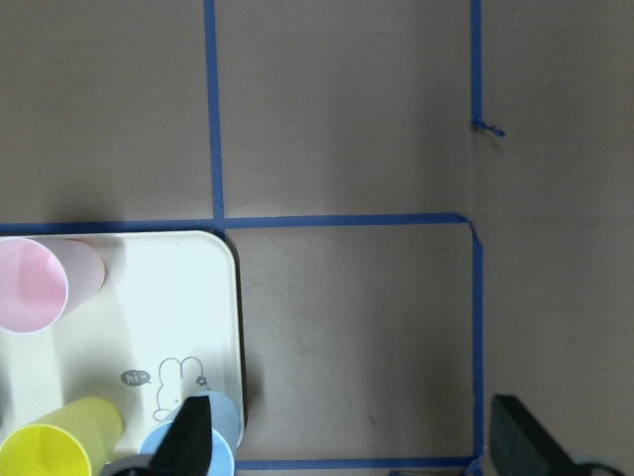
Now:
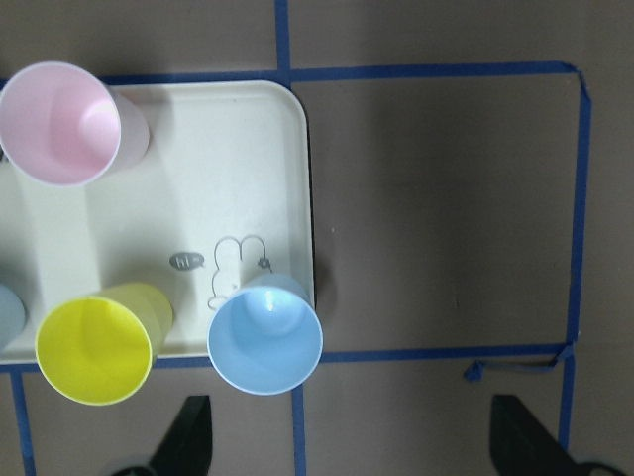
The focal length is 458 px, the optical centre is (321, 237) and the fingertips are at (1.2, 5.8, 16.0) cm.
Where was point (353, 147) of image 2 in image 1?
[277, 283]
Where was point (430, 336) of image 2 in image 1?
[350, 448]
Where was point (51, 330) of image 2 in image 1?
[11, 449]
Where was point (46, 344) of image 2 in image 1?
[6, 460]
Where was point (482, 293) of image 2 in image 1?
[396, 410]
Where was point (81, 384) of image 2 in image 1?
out of view
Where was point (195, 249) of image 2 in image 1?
[143, 368]
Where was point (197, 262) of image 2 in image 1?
[144, 379]
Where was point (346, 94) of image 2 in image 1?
[271, 239]
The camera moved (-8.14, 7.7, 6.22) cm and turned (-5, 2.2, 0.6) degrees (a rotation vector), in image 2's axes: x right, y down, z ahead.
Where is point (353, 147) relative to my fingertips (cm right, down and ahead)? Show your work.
Match in image 1: (277, 283)
Lens distortion: small
With the camera's turn undone = (277, 283) rotated by (5, -2.2, -0.6) degrees = (260, 244)
Shift in y = 244 − 147 = 97 px
Pixels from centre = 244 − 237 = 7 px
Depth = (focal length × move down − pixels from centre × move ahead) ÷ shift = (458 × 7.7 − 7 × 6.22) ÷ 97 = (3526.6 − 43.54) ÷ 97 = 3483.06 ÷ 97 = 35.9 cm
Right of the camera = (x − centre x) × depth ÷ focal length = (353 − 321) × 35.9 ÷ 458 = 2.5 cm
Down from the camera = (y − centre y) × depth ÷ focal length = (147 − 237) × 35.9 ÷ 458 = -7.1 cm
Offset = (right, down, depth) − fingertips = (2.5, -7.1, 35.9) − (1.2, 5.8, 16.0) = (1.3, -12.9, 19.9) cm
Would closing now pinch that exact spot? no
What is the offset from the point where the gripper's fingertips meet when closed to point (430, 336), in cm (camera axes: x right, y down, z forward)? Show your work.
Match in image 1: (350, 448)
Lens distortion: small
With the camera's turn undone = (350, 448) rotated by (5, -2.2, -0.6) degrees = (334, 401)
Shift in x = 334 − 430 = -96 px
Pixels from centre = 334 − 321 = 13 px
Depth = (focal length × move right − pixels from centre × move ahead) ÷ shift = (458 × (-8.14) − 13 × 6.22) ÷ (-96) = (-3728.12 − 80.86) ÷ (-96) = -3808.98 ÷ (-96) = 39.7 cm
Right of the camera = (x − centre x) × depth ÷ focal length = (430 − 321) × 39.7 ÷ 458 = 9.4 cm
Down from the camera = (y − centre y) × depth ÷ focal length = (336 − 237) × 39.7 ÷ 458 = 8.6 cm
Offset = (right, down, depth) − fingertips = (9.4, 8.6, 39.7) − (1.2, 5.8, 16.0) = (8.2, 2.8, 23.7) cm
Would closing now pinch that exact spot? no
